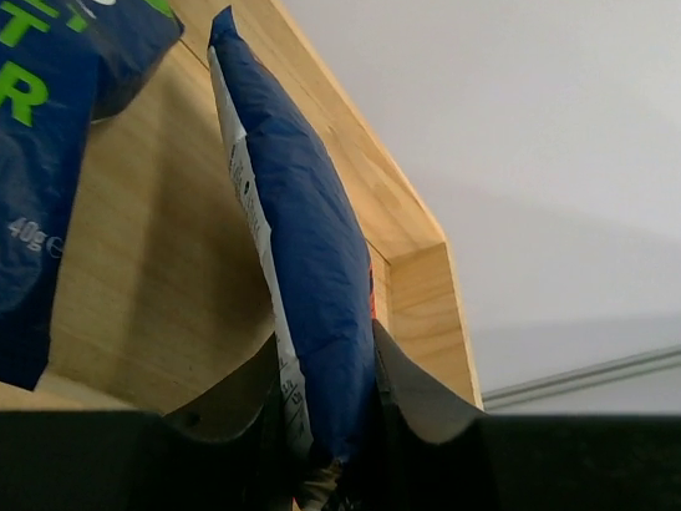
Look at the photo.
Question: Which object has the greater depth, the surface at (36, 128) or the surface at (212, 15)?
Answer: the surface at (212, 15)

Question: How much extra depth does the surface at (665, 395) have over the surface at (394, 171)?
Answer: around 49.8 cm

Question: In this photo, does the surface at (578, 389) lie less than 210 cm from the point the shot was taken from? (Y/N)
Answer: Y

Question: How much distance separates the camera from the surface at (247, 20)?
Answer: around 24.4 cm

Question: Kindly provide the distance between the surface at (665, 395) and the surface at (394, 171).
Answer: around 78.4 cm

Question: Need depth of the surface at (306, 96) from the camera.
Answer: around 27.8 cm

